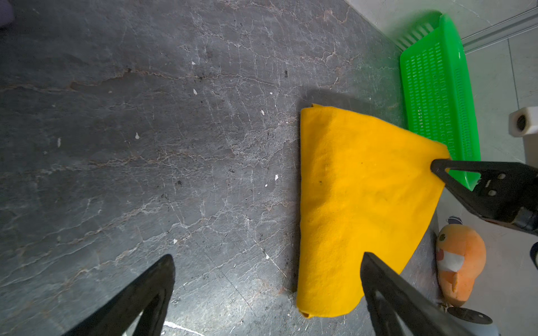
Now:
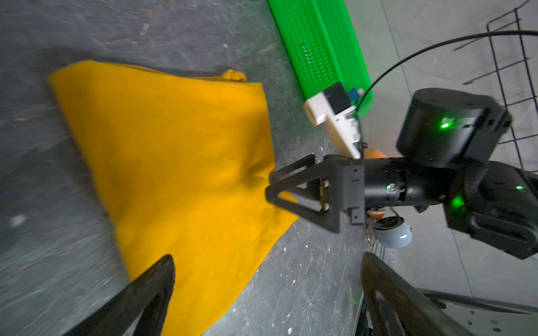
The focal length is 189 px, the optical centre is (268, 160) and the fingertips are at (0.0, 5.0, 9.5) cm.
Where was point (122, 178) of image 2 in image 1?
[325, 182]
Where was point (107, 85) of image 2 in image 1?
[337, 122]
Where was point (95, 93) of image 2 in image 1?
[329, 126]
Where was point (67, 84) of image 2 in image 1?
[316, 117]
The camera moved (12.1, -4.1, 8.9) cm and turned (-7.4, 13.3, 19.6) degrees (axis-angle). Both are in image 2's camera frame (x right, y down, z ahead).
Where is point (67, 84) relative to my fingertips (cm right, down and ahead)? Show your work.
Same point in image 1: (316, 117)
Lens distortion: small
With the camera's turn undone = (316, 117) rotated by (7.4, -13.3, -19.6) degrees = (251, 85)
Parallax in x = 251 - 67 = 184 px
Pixels from centre = 251 - 268 = -17 px
Depth = (focal length · move right - pixels from centre · move ahead) / parallax = (189 · 12.1 - (-17) · 8.9) / 184 = (2286.9 - (-151.3)) / 184 = 2438.2 / 184 = 13.3 cm
Right of the camera ≈ -14.2 cm
Down from the camera ≈ -5.0 cm
From the fingertips = (right, down, depth) - fingertips = (-14.2, -5.0, 13.3) - (0.0, 5.0, 9.5) = (-14.2, -10.0, 3.8) cm
If I closed now, would that point be between the fingertips? no
